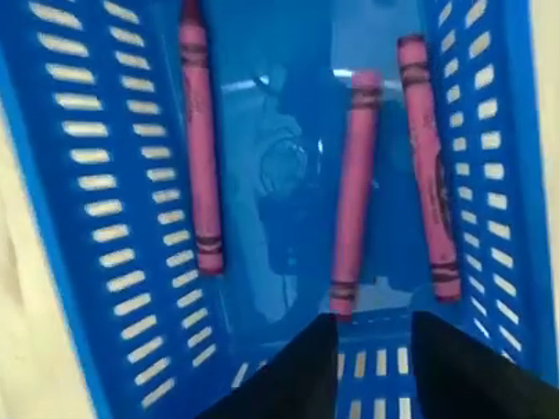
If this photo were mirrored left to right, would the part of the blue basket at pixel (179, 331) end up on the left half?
No.

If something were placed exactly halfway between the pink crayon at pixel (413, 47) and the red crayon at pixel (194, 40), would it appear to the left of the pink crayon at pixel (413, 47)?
Yes.

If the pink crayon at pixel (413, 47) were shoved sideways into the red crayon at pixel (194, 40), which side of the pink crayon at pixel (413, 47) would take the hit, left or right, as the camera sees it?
Left.

